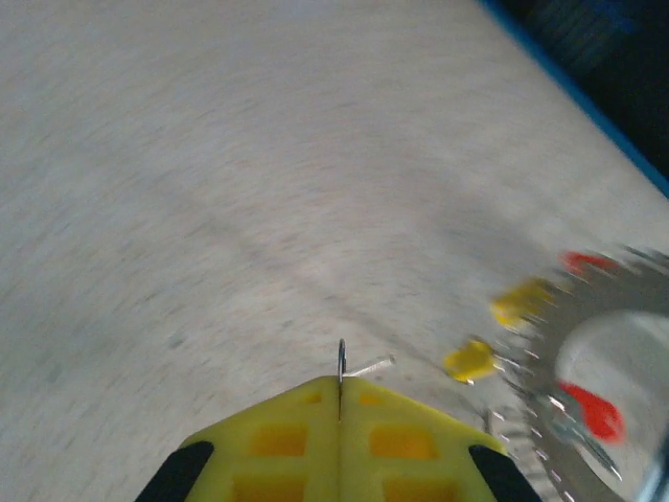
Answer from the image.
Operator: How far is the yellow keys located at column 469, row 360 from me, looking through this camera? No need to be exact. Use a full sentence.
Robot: The distance from the camera to the yellow keys located at column 469, row 360 is 28 centimeters.
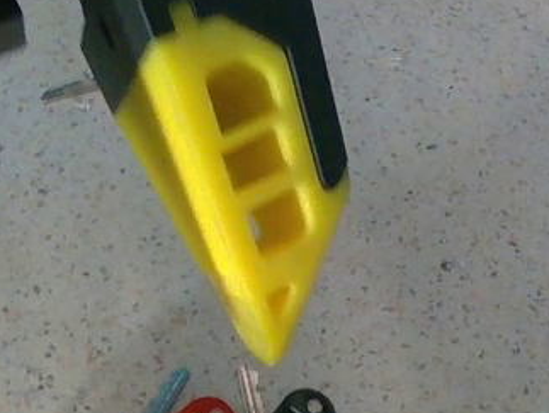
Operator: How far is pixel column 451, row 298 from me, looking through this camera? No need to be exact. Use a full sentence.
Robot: The distance from the camera to pixel column 451, row 298 is 28 centimeters.
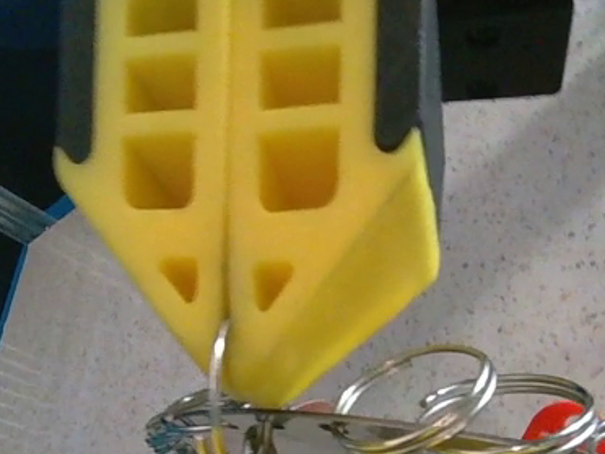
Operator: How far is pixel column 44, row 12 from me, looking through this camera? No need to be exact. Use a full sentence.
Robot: The distance from the camera to pixel column 44, row 12 is 66 centimeters.
